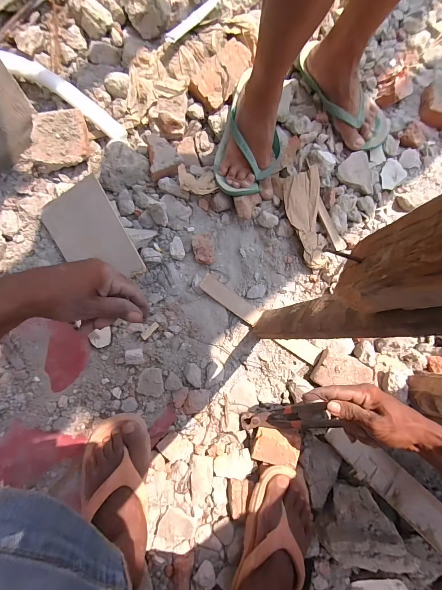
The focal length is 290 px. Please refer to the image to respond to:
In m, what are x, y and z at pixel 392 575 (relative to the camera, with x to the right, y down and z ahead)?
(0.290, 0.476, 0.493)

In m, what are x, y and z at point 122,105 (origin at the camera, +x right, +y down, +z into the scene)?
(-0.211, -0.408, 0.625)

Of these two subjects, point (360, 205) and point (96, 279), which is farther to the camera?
point (360, 205)

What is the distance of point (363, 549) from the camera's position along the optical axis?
471 millimetres

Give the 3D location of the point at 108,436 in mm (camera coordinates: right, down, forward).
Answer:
(-191, 240, 495)

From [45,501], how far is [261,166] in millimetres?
602

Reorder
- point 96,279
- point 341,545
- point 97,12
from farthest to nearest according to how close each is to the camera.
point 97,12 > point 341,545 > point 96,279

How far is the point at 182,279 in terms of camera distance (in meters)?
0.58

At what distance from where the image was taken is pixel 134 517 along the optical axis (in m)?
0.43

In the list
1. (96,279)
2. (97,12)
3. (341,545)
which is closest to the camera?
(96,279)

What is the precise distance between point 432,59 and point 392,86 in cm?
17.2

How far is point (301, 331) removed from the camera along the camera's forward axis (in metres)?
0.38

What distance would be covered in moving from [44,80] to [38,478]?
75.9 centimetres

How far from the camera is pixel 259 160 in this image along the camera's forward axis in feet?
1.93

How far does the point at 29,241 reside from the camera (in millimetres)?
561

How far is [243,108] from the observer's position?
1.823ft

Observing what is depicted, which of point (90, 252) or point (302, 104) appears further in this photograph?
point (302, 104)

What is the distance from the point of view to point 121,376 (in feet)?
1.80

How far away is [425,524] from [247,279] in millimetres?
533

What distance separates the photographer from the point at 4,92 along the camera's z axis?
0.50 m

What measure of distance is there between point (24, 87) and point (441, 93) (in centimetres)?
91.7

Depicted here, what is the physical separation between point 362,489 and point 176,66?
92.8 cm

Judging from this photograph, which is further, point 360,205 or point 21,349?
point 360,205
